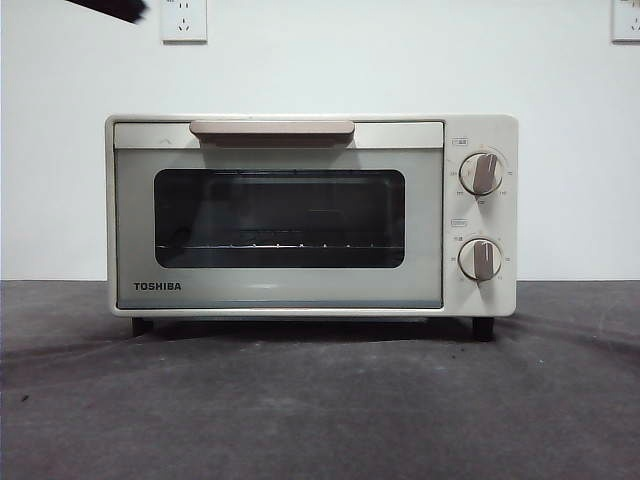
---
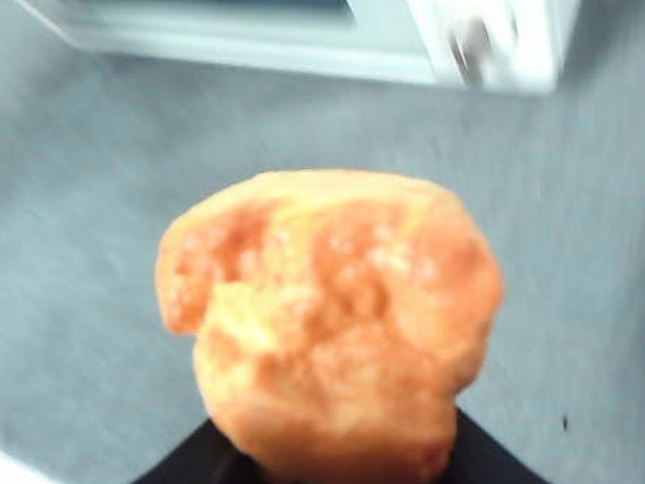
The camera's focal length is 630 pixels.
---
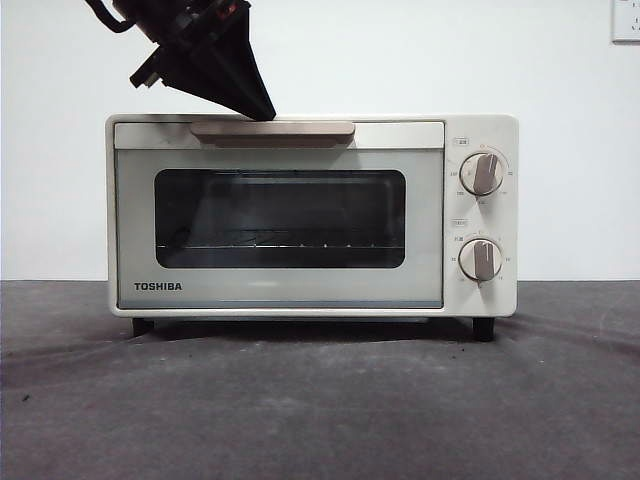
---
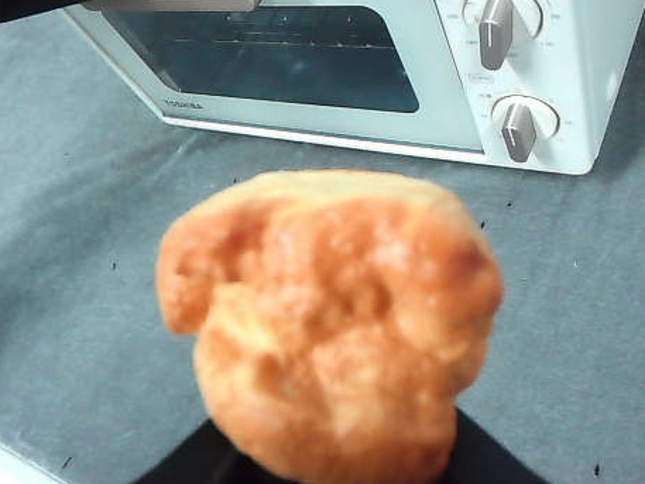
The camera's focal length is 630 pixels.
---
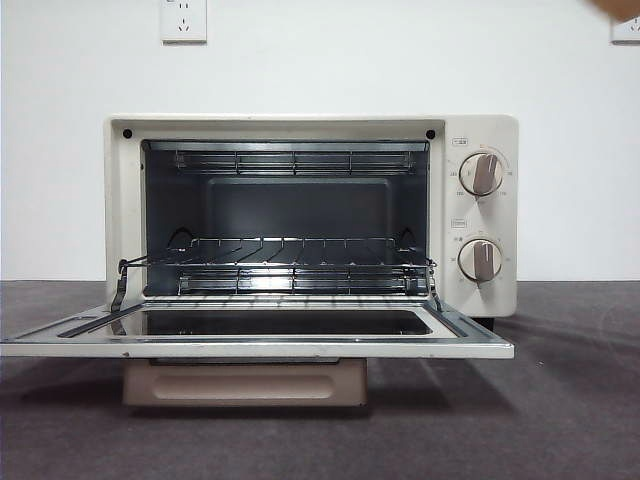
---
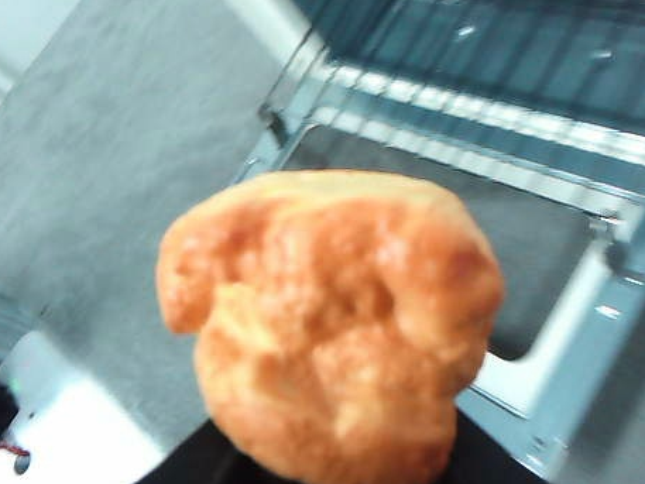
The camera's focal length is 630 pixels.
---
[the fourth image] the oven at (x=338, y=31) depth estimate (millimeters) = 360
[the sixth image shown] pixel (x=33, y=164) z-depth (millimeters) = 703
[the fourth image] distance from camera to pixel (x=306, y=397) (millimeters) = 77
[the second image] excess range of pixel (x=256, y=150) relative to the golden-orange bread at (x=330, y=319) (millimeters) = 341
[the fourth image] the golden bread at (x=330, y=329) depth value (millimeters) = 79
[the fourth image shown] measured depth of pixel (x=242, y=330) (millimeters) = 80
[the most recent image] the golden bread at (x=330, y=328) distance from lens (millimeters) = 80
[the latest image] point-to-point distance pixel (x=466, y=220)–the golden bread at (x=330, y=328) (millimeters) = 26
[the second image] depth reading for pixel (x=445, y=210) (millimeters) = 87
